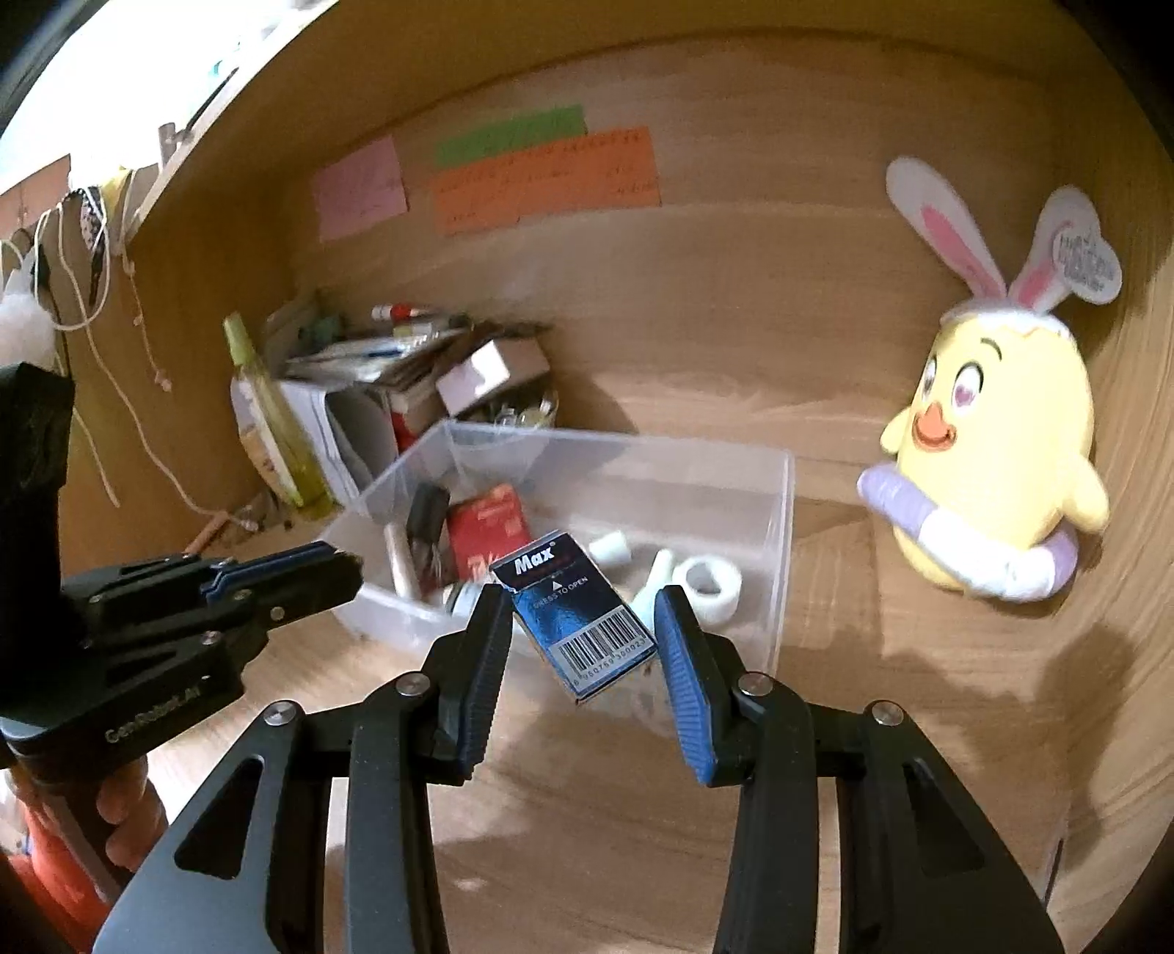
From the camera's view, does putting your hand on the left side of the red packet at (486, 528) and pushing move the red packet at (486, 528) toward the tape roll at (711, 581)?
yes
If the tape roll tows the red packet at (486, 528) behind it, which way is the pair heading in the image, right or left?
right
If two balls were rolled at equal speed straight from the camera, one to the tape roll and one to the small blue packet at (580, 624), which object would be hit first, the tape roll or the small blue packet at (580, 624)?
the small blue packet
